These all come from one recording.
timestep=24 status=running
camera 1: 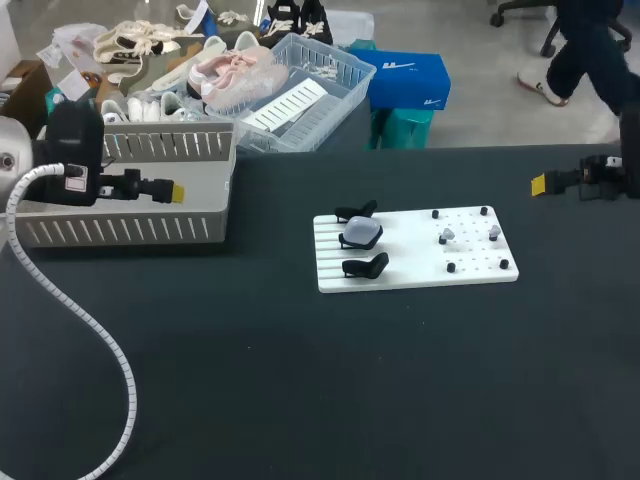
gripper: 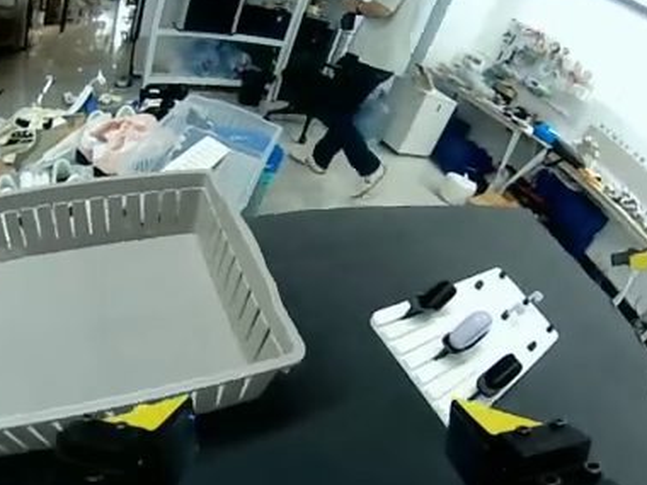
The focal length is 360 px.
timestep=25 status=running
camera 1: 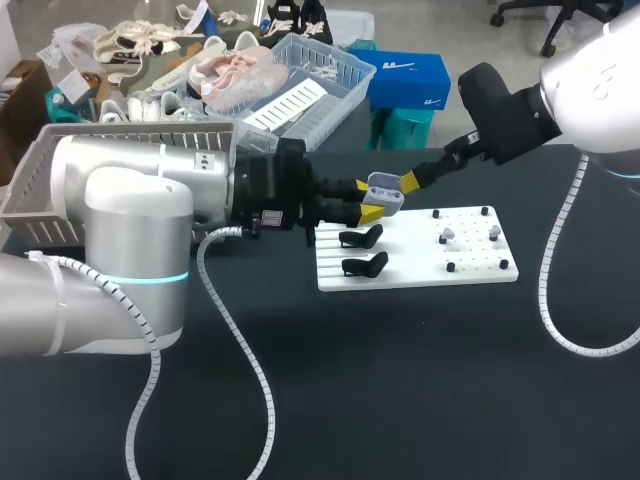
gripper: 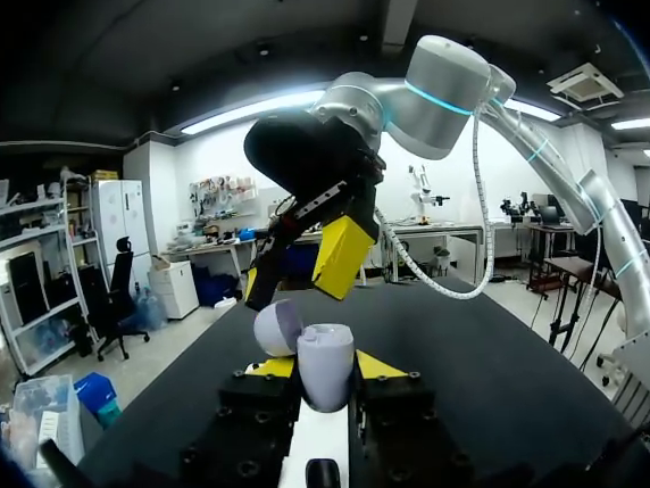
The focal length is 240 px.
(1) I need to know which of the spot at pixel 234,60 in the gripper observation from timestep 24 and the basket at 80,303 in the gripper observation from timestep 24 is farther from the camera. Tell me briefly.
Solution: The spot at pixel 234,60 in the gripper observation from timestep 24, I'd say.
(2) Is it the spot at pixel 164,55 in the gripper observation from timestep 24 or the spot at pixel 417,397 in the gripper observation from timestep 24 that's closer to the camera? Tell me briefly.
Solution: The spot at pixel 417,397 in the gripper observation from timestep 24 is closer.
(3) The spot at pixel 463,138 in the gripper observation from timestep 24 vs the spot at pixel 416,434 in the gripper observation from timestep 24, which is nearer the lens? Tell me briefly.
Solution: That would be the spot at pixel 416,434 in the gripper observation from timestep 24.
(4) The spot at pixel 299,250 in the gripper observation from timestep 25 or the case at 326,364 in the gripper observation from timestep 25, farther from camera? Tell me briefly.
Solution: Probably the spot at pixel 299,250 in the gripper observation from timestep 25.
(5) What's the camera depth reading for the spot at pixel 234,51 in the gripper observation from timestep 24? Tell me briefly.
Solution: The depth is 9.1 ft.
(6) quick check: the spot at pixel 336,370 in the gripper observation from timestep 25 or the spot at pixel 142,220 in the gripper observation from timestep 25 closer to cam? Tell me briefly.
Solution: That would be the spot at pixel 336,370 in the gripper observation from timestep 25.
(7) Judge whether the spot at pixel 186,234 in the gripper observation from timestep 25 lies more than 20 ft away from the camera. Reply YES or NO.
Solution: NO
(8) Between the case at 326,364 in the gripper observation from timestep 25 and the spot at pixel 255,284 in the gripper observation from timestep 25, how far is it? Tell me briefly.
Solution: They're about 0.4 ft apart.
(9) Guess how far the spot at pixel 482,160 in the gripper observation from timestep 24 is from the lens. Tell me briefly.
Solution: About 9.5 ft from the camera.
